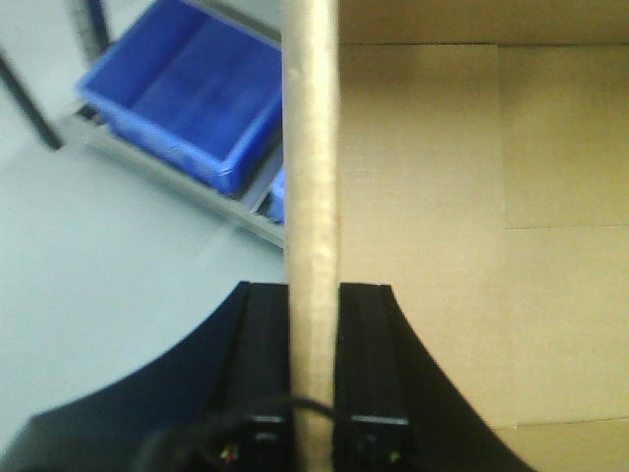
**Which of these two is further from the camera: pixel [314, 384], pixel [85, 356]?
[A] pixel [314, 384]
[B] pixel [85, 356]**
B

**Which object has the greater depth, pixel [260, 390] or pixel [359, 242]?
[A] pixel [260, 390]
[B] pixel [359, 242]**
B

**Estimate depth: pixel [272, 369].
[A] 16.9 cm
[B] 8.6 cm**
B

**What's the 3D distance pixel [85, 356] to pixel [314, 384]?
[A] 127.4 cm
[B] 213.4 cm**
A

